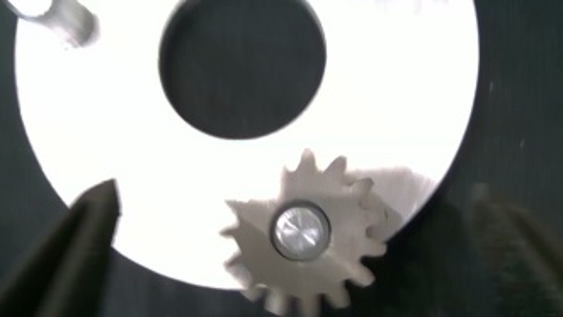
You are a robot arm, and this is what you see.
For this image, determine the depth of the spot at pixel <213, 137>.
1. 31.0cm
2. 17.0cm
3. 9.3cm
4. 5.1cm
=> 2. 17.0cm
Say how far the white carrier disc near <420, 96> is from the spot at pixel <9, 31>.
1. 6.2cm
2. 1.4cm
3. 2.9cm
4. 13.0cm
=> 4. 13.0cm
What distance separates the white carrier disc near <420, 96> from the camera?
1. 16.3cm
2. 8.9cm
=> 1. 16.3cm
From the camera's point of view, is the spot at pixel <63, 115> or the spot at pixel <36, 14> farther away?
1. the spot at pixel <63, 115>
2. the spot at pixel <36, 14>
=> 1. the spot at pixel <63, 115>
